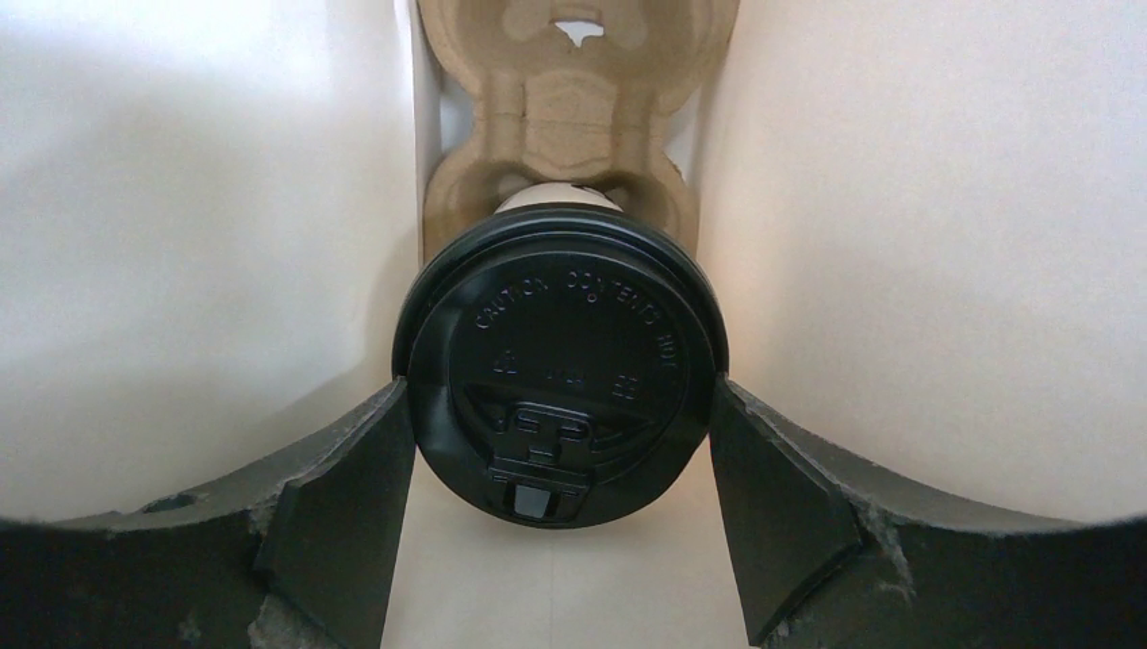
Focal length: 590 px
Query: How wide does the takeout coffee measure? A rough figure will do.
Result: 8cm.
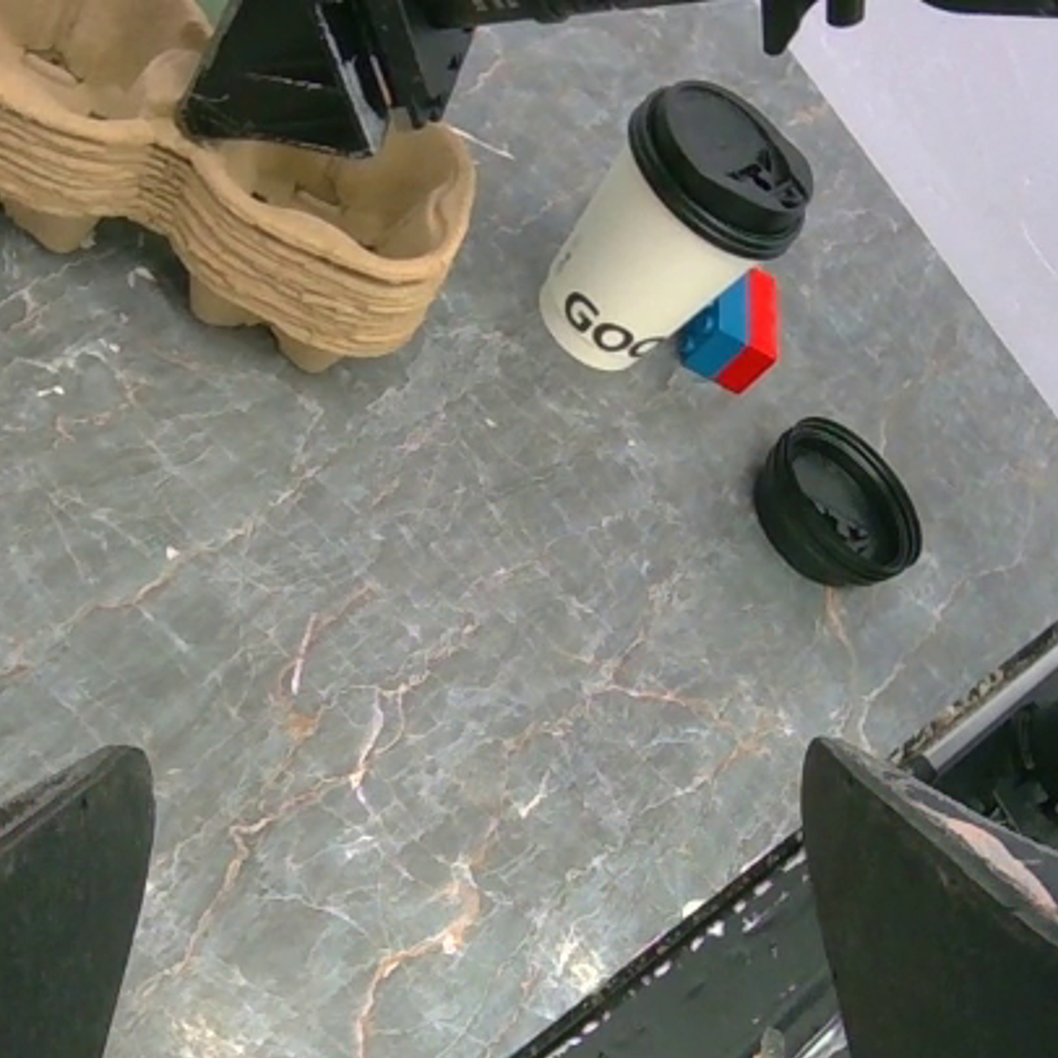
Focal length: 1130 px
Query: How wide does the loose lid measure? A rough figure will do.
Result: 9cm.
